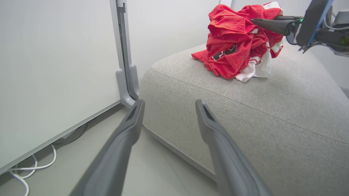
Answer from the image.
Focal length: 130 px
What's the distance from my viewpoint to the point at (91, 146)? Roughly 54.4 cm.
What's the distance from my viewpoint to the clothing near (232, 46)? Roughly 30.8 cm.
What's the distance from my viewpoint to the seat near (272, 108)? Roughly 25.4 cm.
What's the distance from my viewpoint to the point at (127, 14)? Roughly 55.6 cm.
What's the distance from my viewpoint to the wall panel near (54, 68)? Roughly 41.3 cm.
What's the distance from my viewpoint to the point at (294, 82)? Roughly 30.8 cm.
